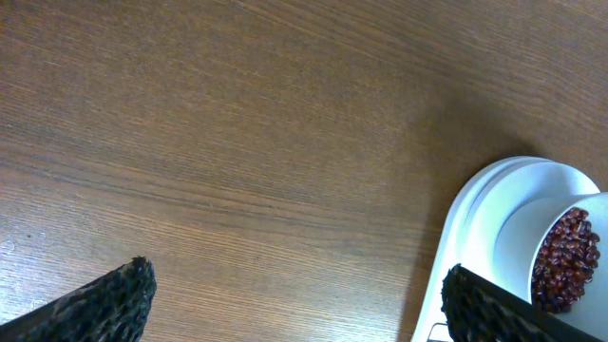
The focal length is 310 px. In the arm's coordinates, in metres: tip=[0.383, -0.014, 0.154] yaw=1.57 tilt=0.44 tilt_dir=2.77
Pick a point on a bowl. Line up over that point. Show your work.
Bowl: at (528, 224)
Going straight down, the gripper lands at: (269, 203)
Offset right in the picture ~ 0.187 m
Offset up in the picture ~ -0.009 m
Picture right, in the arm's axes = (cos(yaw), sin(yaw)) = (cos(1.57), sin(1.57)) = (0.001, 1.000)
Picture up, in the arm's axes = (-sin(yaw), cos(yaw)) = (-1.000, 0.001)
Move = offset right * picture right + offset up * picture up = 0.187 * (0.001, 1.000) + (-0.009) * (-1.000, 0.001) = (0.009, 0.187) m
Goal = tip + move = (0.383, -0.014) + (0.009, 0.187) = (0.392, 0.173) m
Length of the move = sqrt(0.009**2 + 0.187**2) = 0.187 m
Lined up to begin with (within 0.02 m)? 0.187 >= 0.02, so no
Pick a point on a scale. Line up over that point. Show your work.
Scale: at (520, 180)
Going straight down, the gripper lands at: (269, 203)
Offset right in the picture ~ 0.203 m
Offset up in the picture ~ 0.022 m
Picture right, in the arm's axes = (cos(yaw), sin(yaw)) = (cos(1.57), sin(1.57)) = (0.001, 1.000)
Picture up, in the arm's axes = (-sin(yaw), cos(yaw)) = (-1.000, 0.001)
Move = offset right * picture right + offset up * picture up = 0.203 * (0.001, 1.000) + 0.022 * (-1.000, 0.001) = (-0.022, 0.203) m
Goal = tip + move = (0.383, -0.014) + (-0.022, 0.203) = (0.361, 0.189) m
Length of the move = sqrt((-0.022)**2 + 0.203**2) = 0.204 m
Lined up to begin with (within 0.02 m)? 0.204 >= 0.02, so no
